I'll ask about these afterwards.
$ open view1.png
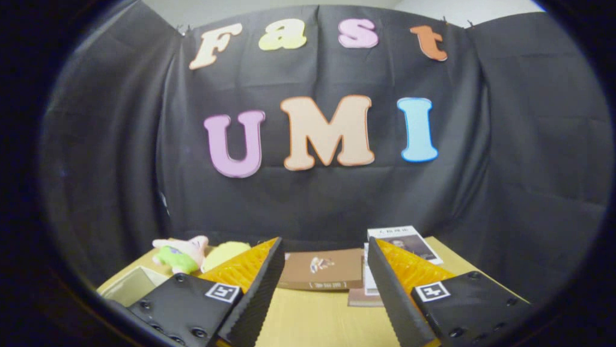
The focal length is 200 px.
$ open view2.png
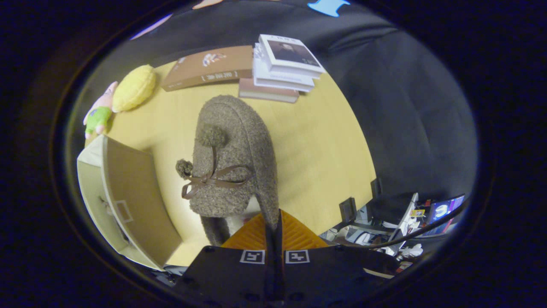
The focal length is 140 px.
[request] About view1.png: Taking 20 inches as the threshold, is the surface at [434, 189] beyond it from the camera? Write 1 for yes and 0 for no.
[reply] 1
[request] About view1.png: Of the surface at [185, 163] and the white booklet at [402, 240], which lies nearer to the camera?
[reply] the white booklet at [402, 240]
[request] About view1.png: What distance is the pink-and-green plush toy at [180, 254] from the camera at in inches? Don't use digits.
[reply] nineteen inches
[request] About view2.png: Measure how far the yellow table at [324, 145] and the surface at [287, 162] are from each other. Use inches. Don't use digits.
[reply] five inches
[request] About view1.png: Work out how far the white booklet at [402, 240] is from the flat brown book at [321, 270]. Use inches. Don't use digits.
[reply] ten inches
